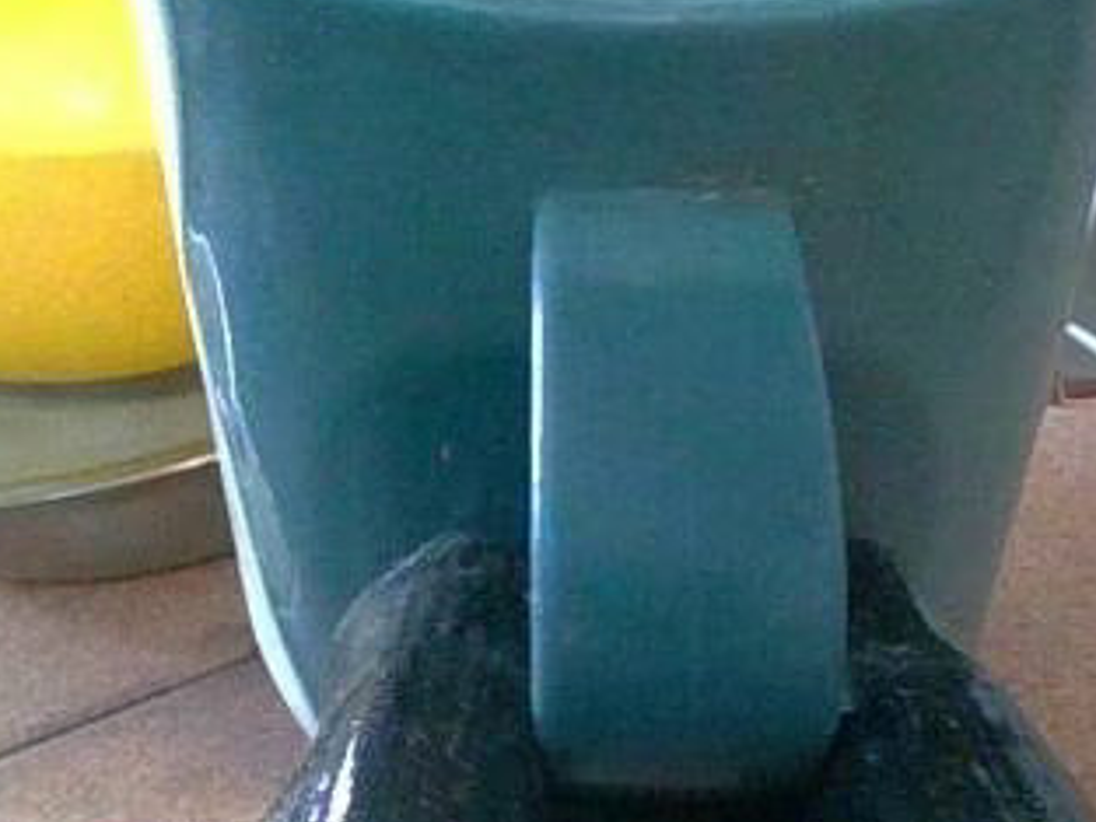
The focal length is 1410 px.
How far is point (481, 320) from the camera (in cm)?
8.7
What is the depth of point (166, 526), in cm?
20.3
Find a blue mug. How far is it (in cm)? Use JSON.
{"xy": [656, 85], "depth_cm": 7.8}
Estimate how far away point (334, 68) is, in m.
0.082
